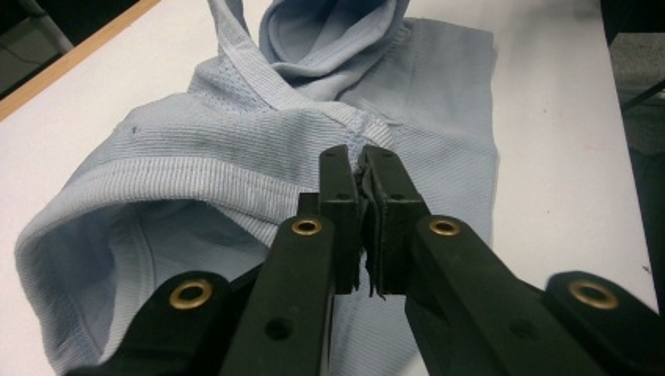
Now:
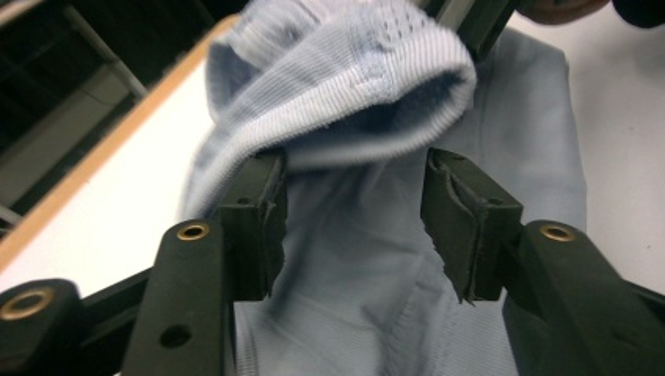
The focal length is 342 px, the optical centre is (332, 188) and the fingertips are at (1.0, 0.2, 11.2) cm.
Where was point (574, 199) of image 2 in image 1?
[486, 161]
